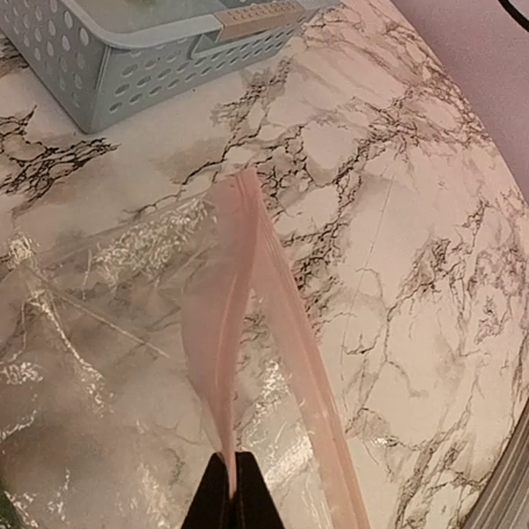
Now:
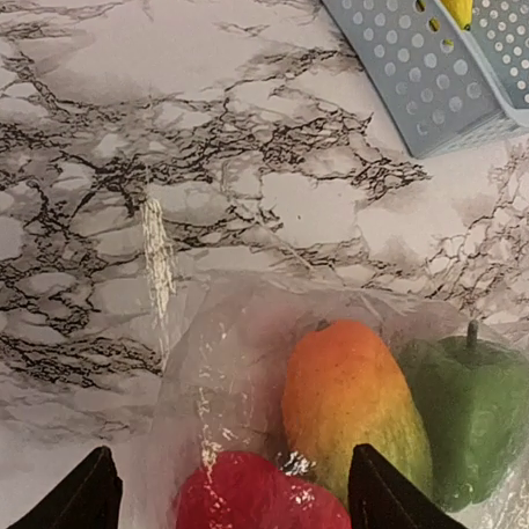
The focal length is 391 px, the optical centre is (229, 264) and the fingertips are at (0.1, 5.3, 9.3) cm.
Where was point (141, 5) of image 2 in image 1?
out of view
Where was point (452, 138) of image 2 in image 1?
[96, 97]
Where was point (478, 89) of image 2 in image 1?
[85, 34]
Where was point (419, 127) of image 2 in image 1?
[74, 101]
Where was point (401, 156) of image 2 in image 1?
[72, 139]
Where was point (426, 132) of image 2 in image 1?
[80, 102]
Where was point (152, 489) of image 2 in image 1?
out of view
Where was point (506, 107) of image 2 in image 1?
[110, 37]
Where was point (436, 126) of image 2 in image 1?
[81, 92]
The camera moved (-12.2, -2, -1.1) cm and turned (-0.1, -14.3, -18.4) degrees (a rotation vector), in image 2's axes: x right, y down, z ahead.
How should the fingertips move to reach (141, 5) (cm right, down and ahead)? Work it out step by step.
Match in image 1: out of view, so can't triangulate
Depth by eye ~ 20.3 cm
Right of the camera ~ -5.5 cm
Down from the camera ~ -16.2 cm
Offset = (right, down, depth) - fingertips = (-5.5, -16.2, 20.3) - (0.1, 5.3, 9.3) = (-5.6, -21.5, 11.0) cm
Between the fingers? no
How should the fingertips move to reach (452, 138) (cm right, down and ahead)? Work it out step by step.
Match in image 1: (96, 97)
Lens distortion: too large to triangulate
Depth by eye ~ 19.5 cm
Right of the camera ~ 13.0 cm
Down from the camera ~ -7.4 cm
Offset = (right, down, depth) - fingertips = (13.0, -7.4, 19.5) - (0.1, 5.3, 9.3) = (12.9, -12.7, 10.2) cm
Between the fingers? no
